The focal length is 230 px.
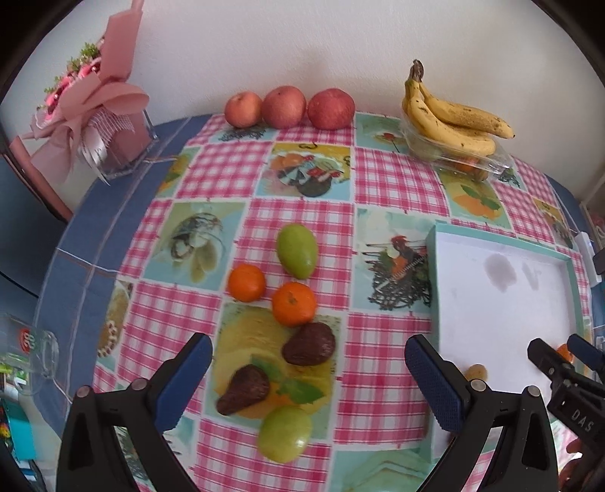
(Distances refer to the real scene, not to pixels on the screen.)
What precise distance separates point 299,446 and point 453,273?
22.2 centimetres

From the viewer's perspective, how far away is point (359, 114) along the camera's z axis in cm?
36.0

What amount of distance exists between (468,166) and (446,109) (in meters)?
0.096

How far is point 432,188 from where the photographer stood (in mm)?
265

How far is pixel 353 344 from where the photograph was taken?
0.644 feet

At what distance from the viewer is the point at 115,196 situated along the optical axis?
1.014ft

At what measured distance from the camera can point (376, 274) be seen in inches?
8.83

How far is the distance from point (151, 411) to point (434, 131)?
36.3 centimetres

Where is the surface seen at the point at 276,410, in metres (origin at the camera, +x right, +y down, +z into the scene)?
(-0.023, 0.111, 0.153)

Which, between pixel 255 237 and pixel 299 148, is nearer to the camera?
pixel 255 237

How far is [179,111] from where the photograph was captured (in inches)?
15.43

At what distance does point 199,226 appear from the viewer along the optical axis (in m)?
0.259

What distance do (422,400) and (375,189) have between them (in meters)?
0.240

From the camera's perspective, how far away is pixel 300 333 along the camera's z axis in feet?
0.590

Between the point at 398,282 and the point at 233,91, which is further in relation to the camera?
the point at 233,91

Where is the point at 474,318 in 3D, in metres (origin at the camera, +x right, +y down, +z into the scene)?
(0.176, 0.054, 0.192)

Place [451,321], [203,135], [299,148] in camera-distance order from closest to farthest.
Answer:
1. [451,321]
2. [299,148]
3. [203,135]
